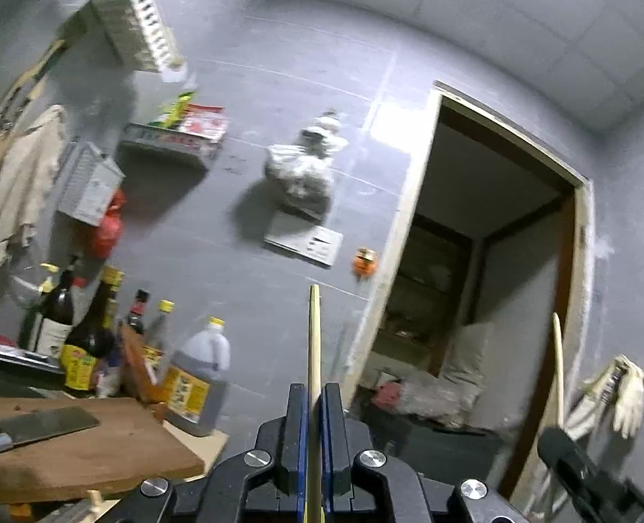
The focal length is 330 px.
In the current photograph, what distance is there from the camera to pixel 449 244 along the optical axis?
88.42 inches

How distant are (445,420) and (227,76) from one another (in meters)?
1.496

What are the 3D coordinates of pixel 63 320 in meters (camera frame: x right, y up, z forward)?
(-0.519, -0.099, 0.508)

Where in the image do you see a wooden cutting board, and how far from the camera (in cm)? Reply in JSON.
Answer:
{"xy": [82, 451], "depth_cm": 28.3}

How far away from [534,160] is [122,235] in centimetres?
142.4

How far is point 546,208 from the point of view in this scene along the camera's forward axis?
1461 mm

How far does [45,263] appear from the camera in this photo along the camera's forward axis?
0.557 metres

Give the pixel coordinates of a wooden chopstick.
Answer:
(314, 343)

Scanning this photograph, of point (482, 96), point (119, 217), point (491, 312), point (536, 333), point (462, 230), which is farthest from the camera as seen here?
point (462, 230)

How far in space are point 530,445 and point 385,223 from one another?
0.860 m

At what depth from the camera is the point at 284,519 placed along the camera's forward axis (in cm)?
6.0

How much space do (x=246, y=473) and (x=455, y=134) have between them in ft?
5.294

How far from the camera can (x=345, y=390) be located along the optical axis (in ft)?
2.426

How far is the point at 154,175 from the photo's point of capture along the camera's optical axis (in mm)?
804

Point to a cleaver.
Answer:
[23, 430]

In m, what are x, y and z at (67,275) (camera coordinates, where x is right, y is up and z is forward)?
(-0.523, -0.009, 0.537)

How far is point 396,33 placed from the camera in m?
1.051

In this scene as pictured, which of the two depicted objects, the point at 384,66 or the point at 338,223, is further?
the point at 384,66

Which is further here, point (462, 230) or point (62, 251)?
point (462, 230)

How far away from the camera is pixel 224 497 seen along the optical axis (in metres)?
0.057
